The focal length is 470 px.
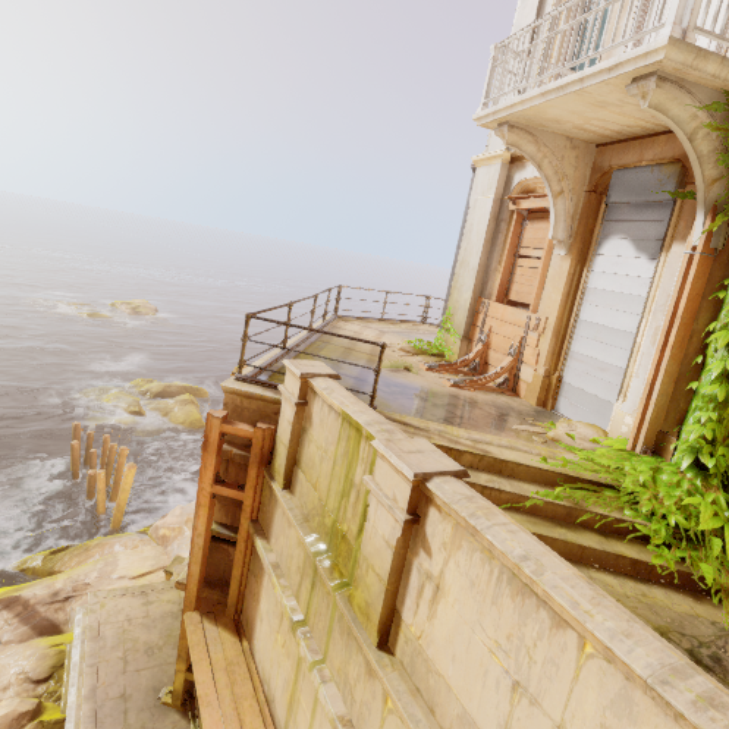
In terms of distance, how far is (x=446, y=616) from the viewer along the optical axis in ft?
11.3

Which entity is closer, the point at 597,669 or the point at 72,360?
the point at 597,669

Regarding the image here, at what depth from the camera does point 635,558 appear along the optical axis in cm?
516

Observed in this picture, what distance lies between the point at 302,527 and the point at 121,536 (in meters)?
11.7

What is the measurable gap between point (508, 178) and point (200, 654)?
10117 mm

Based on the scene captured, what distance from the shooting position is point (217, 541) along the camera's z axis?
7.06m

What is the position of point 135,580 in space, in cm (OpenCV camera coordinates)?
(-577, 534, 1186)

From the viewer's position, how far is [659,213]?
7006 mm

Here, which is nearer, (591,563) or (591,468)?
(591,563)

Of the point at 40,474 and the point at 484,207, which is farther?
the point at 40,474

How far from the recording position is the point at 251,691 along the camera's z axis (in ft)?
19.8

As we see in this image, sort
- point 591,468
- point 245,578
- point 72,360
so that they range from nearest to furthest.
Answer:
point 591,468, point 245,578, point 72,360

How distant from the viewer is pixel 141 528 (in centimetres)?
1530

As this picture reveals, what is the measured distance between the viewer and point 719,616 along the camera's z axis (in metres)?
4.84

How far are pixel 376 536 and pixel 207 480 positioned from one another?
3.38 m

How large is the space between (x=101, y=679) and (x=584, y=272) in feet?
33.6

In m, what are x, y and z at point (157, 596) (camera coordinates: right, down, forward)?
(-4.09, 4.50, 9.34)

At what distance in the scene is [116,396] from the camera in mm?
24522

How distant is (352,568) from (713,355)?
16.0 feet

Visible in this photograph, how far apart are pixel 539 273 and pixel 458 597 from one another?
705cm

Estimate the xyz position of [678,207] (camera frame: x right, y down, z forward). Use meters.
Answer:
(4.33, -2.21, 6.69)

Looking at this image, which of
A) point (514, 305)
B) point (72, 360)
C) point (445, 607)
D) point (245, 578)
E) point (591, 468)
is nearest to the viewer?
point (445, 607)

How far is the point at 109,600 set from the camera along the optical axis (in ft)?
29.4
